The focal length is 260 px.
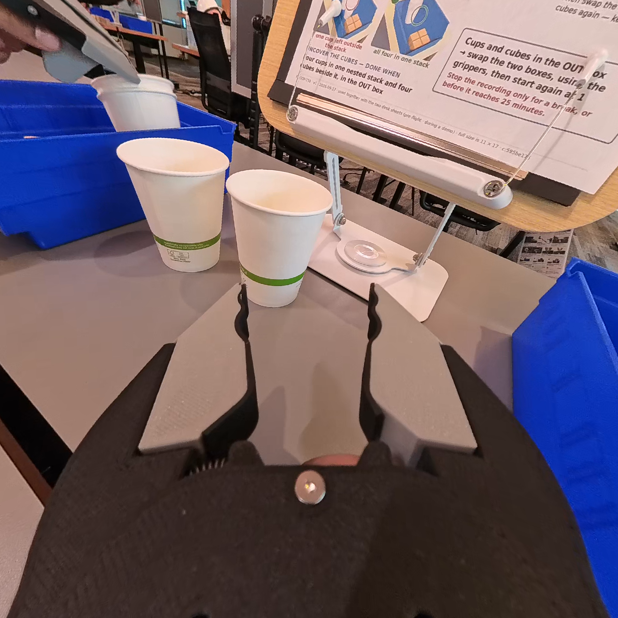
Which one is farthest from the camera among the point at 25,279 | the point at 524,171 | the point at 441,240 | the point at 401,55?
the point at 441,240

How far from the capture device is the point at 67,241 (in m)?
0.283

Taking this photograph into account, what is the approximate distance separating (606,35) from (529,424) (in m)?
0.266

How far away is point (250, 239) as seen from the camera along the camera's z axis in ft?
0.704

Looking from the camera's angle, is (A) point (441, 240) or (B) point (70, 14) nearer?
(B) point (70, 14)

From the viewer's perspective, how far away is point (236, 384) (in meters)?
0.075

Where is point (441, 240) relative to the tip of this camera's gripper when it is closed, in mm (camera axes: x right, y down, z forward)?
(244, -112, 324)

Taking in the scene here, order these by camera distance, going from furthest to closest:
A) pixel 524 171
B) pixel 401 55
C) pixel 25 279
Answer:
pixel 25 279
pixel 401 55
pixel 524 171

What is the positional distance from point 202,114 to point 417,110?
0.338 meters

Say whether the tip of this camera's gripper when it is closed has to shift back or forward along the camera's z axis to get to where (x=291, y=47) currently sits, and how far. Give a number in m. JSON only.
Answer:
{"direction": "forward", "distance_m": 0.104}

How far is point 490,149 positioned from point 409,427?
232mm

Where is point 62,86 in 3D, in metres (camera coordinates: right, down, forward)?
(-0.337, -0.305, 0.355)

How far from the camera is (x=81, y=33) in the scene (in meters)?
0.227

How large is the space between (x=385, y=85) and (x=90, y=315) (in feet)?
1.063

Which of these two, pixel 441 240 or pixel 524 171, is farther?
pixel 441 240

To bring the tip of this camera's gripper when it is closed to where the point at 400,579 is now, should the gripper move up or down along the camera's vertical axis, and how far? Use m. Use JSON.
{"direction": "down", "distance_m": 0.056}

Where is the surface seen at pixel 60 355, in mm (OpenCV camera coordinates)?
(-187, 35, 195)

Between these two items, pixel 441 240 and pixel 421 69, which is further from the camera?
pixel 441 240

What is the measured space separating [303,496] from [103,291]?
28.0cm

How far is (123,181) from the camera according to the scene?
0.293 m

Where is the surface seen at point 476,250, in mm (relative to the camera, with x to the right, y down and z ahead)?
(306, -108, 475)

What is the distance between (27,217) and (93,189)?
6.2cm

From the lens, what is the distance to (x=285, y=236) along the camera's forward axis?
0.205 meters

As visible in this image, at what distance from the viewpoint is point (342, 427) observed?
0.648 feet

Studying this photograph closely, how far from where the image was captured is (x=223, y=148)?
0.384m

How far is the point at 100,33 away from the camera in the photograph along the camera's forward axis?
254 millimetres

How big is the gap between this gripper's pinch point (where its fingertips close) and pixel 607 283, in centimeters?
30.6
